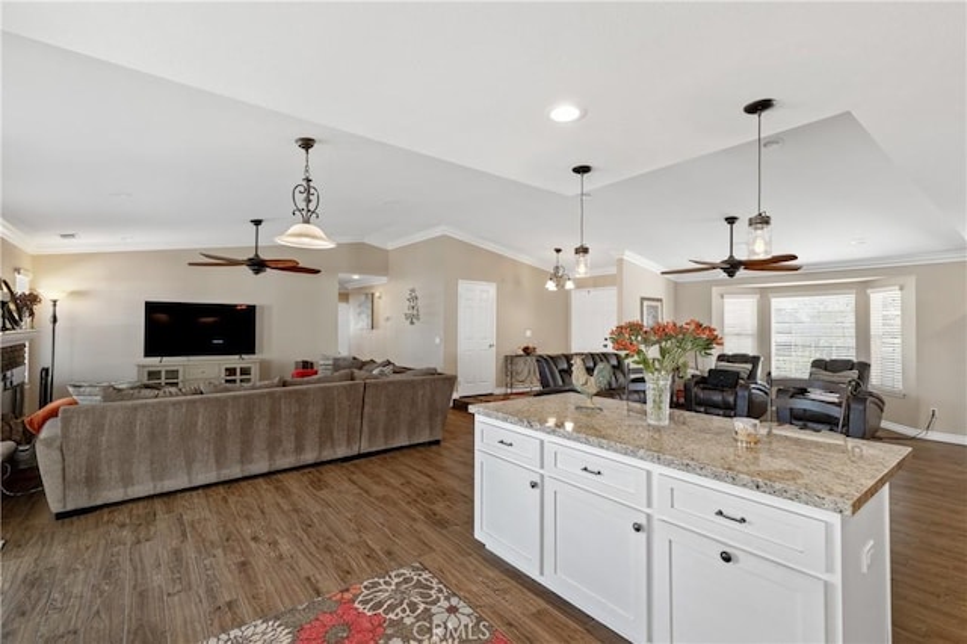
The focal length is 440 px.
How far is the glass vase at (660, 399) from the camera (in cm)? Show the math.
Edge pixels: (658, 372), (658, 426)
Physical size ≈ 28.0 cm
Size in pixels = 426 - 372 = 54 px
Distance = focal length · physical size / size in pixels = 440 · 28.0 / 54 = 228.1 cm
